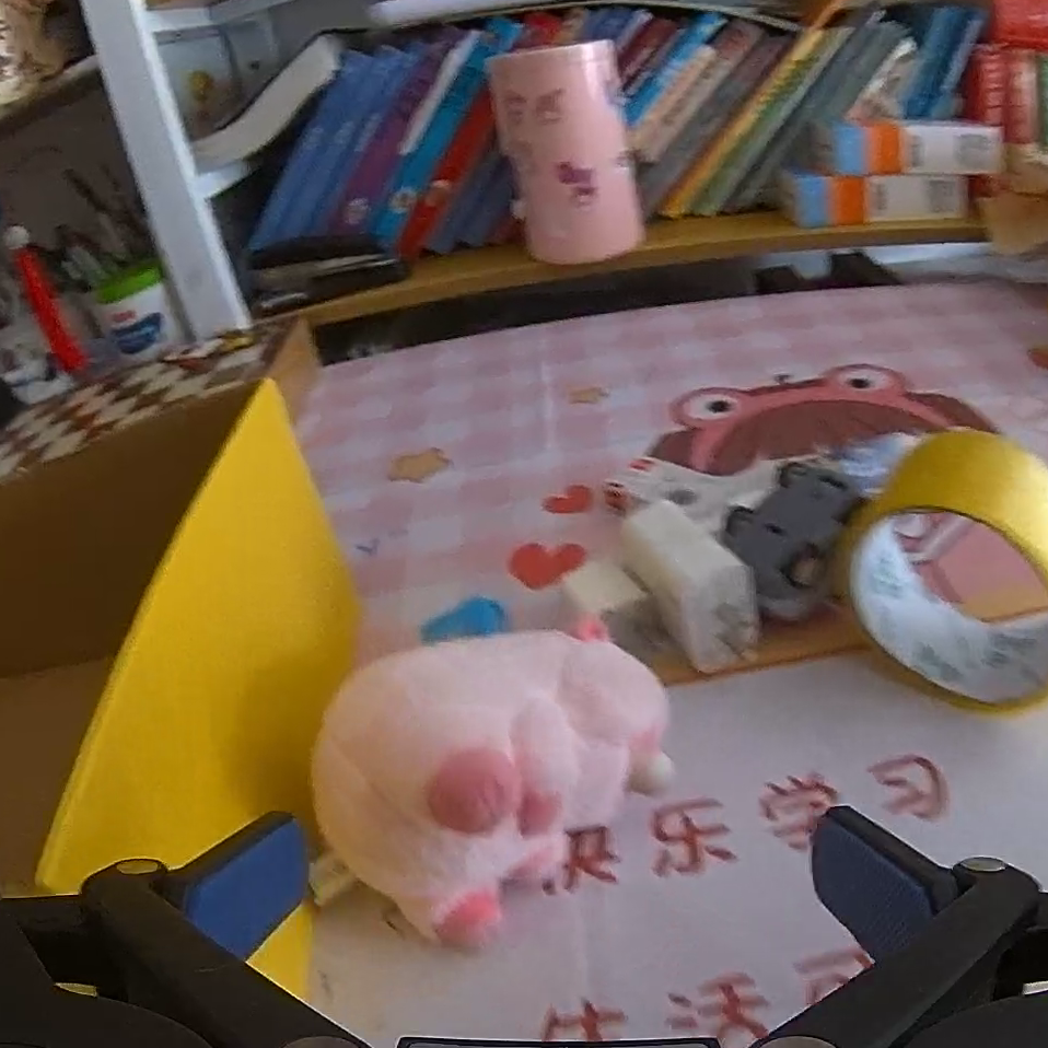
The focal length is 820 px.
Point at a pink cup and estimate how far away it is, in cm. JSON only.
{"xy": [556, 100], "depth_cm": 46.7}
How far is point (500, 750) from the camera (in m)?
0.192
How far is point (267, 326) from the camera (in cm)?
55.3
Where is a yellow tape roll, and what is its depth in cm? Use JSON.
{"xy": [975, 662], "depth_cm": 27.1}
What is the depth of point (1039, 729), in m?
0.248
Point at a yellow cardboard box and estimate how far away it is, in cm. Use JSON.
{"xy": [69, 667], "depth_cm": 35.7}
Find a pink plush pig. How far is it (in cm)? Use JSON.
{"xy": [458, 756], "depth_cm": 18.8}
